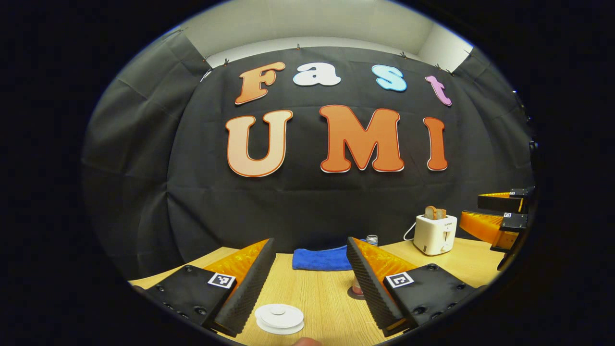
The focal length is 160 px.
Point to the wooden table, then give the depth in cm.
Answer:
(312, 289), 32.6 cm

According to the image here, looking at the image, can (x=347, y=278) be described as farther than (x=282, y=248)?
No

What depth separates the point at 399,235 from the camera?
1.902 feet

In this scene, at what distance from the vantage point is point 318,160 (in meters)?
0.608

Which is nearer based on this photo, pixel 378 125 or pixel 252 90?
pixel 378 125

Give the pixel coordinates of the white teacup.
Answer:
(279, 317)

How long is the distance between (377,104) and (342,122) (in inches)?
8.84

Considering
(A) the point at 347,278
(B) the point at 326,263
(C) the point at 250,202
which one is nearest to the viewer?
(A) the point at 347,278

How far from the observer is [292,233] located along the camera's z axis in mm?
614

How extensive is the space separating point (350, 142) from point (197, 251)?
955mm

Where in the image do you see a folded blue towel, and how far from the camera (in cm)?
(321, 259), 49.1 cm

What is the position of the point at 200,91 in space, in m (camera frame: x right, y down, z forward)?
(-0.668, -0.597, 0.637)

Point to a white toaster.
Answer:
(435, 233)

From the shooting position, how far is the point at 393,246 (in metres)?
0.559

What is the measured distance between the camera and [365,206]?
1.948 ft

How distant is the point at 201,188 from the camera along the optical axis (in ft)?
1.994

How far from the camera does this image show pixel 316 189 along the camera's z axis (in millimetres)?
610

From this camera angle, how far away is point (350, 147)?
0.592 meters

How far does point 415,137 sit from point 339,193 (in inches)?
18.27

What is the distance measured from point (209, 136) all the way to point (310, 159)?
0.542 m

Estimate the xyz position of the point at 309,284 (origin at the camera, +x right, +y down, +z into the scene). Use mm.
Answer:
(4, 371, 356)
